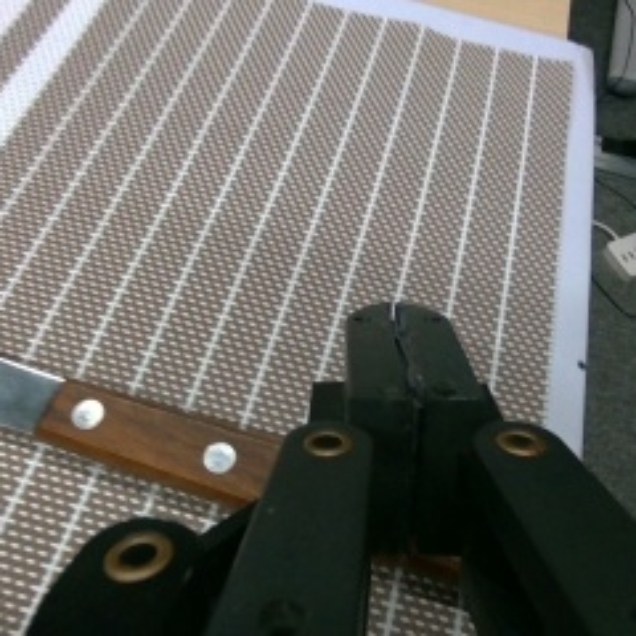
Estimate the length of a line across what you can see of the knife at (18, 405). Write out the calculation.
True size ≈ 1.2 cm
Opposite edges: (12, 428), (30, 370)
Size in the image = √((30 - 12)² + (428 - 370)²) = 61 px
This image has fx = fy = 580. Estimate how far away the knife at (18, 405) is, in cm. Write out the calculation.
Depth = focal length × true size / size in the image = 580 × 1.2 / 61 = 11.4 cm
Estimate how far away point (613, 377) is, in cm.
86.4
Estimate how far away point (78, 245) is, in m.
0.143
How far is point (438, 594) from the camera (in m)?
0.098
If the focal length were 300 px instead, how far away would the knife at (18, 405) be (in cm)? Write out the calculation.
Depth = focal length × true size / size in the image = 300 × 1.2 / 61 = 5.9 cm
